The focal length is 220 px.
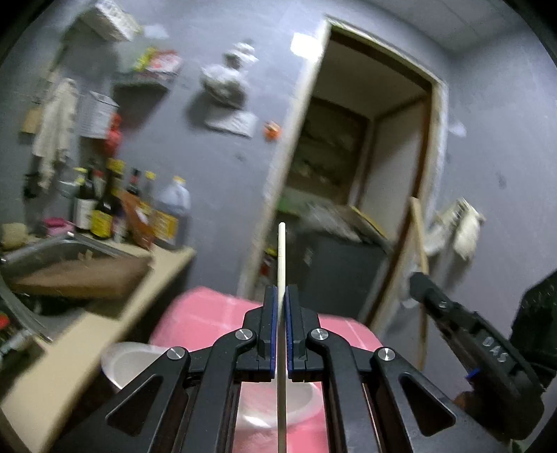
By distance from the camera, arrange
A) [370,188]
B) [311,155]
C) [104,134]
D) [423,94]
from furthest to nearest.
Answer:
[311,155]
[370,188]
[423,94]
[104,134]

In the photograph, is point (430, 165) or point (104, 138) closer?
point (104, 138)

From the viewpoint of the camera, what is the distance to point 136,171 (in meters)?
0.683

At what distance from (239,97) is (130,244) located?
645mm

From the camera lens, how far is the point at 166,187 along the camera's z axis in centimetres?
74.9

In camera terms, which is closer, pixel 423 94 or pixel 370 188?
pixel 423 94

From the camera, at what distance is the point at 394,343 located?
92.5cm

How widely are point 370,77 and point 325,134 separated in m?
0.772

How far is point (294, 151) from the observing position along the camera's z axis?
2050 millimetres

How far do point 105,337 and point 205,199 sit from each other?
0.606 m

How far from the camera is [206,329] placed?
1.182ft

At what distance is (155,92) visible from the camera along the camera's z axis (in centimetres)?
67.5

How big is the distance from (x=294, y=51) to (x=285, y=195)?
1492 millimetres

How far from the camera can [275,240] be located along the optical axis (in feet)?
6.924

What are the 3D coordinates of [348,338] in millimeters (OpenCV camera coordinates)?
(170, 269, 458)

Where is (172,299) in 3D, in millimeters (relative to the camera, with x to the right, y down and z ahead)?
(-456, 307, 819)

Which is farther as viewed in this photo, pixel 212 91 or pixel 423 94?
pixel 423 94

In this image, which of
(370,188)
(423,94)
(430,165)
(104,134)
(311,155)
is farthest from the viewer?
(311,155)

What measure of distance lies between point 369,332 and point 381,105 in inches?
83.12

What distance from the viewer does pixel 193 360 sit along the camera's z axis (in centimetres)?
6.5

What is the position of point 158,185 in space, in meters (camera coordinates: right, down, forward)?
(-0.464, -0.163, 0.744)

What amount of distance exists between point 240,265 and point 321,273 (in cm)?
58.6

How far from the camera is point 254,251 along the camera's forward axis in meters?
0.832
